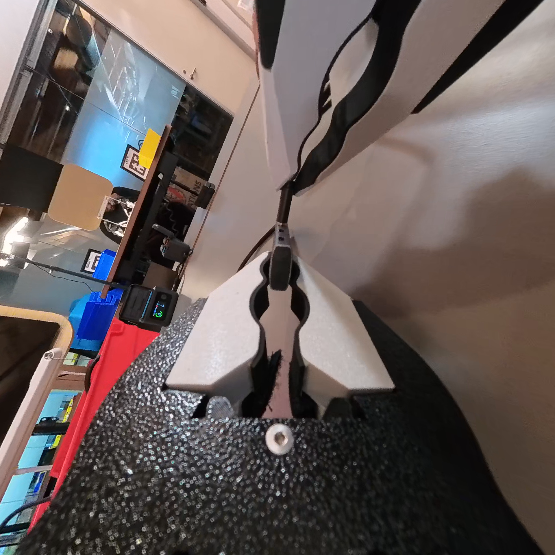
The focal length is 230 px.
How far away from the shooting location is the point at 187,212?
6.566 feet

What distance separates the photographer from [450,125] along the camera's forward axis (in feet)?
0.399

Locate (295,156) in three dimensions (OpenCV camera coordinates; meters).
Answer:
(0.008, -0.054, 0.104)

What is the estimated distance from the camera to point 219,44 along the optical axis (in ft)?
11.181

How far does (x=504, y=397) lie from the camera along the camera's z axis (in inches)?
2.97

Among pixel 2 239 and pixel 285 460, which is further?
pixel 2 239

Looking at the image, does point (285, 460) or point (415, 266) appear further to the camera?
point (415, 266)

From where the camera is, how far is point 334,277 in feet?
0.502

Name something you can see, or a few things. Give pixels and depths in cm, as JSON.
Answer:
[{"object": "red bin", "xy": [99, 375], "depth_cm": 17.6}, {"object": "lit screen", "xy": [158, 308], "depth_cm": 47.5}, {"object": "black USB-C plug", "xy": [284, 207], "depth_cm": 13.5}, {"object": "white table", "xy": [435, 270], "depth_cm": 10.5}, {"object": "slim grey hub", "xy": [280, 240], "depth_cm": 10.9}]

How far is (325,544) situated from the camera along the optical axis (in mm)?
37

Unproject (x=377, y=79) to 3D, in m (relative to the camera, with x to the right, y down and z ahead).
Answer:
(0.037, -0.074, 0.087)

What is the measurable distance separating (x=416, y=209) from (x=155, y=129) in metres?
4.198

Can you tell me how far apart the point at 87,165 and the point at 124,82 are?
3.876ft

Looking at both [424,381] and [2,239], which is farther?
[2,239]

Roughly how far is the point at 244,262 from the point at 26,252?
170.3 centimetres

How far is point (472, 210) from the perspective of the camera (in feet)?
0.331

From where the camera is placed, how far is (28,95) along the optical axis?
268.0 cm

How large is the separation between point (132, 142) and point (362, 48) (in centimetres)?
402.4
